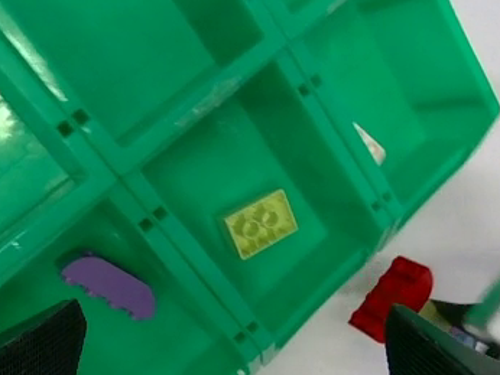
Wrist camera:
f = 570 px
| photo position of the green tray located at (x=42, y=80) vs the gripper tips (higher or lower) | higher |
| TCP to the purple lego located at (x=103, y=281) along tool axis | 11.6 centimetres |
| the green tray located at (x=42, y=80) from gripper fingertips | 17.6 centimetres |
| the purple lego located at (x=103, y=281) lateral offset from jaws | left 8.6 centimetres |
